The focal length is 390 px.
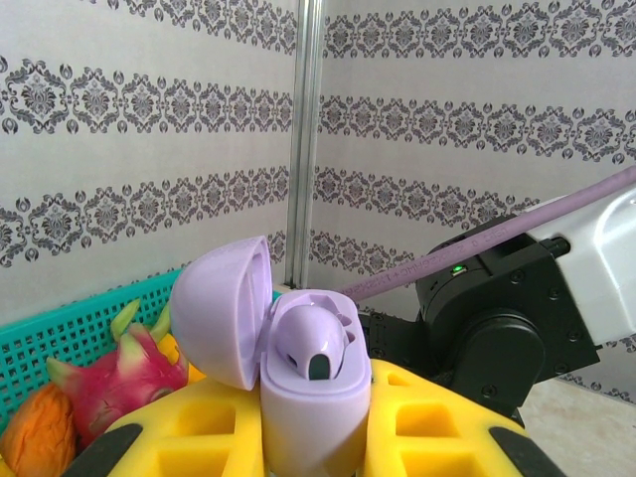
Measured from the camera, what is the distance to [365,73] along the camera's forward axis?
689 mm

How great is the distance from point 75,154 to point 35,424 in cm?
27.8

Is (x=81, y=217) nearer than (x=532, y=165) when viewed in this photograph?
Yes

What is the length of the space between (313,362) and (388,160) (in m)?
0.68

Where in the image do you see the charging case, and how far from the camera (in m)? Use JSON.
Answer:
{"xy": [316, 398], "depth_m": 0.062}

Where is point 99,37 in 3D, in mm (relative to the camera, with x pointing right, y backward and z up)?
(-236, -432, 229)

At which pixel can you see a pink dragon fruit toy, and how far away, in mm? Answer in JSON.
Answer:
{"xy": [120, 378], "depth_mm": 354}

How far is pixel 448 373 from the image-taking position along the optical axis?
0.573 ft

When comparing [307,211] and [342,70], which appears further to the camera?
[307,211]

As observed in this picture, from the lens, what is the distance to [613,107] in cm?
51.8

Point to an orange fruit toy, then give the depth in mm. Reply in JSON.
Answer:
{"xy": [35, 437], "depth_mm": 328}

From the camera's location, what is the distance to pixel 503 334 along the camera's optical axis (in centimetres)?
15.8

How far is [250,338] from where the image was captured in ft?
0.24

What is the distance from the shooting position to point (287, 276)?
0.86 m

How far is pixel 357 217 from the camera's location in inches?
30.11

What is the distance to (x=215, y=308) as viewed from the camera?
65 millimetres

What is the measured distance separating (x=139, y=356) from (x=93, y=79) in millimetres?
310

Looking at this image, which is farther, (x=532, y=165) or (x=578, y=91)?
(x=532, y=165)

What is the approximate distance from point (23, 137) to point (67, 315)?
0.653 ft

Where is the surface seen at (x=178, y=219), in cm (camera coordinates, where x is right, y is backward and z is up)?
(-19.8, -58.1, 3.4)
